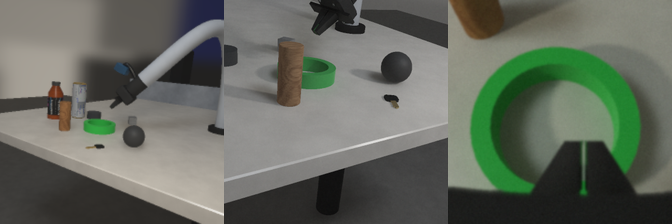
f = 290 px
<question>Is the surface at (x=449, y=43) less than 400 millimetres away from where the picture was taken? Format: JSON</question>
<answer>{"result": true}</answer>
<question>From the camera, how far is the surface at (x=612, y=17)? Answer in mm. Format: JSON</question>
<answer>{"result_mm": 218}</answer>
<question>Of the two, the surface at (x=635, y=114) and the surface at (x=574, y=119), which is closest to the camera? Format: JSON</question>
<answer>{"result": "surface at (x=635, y=114)"}</answer>
<question>How much distance separates the camera from the surface at (x=448, y=56)? Answer in mm. Format: JSON</question>
<answer>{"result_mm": 213}</answer>
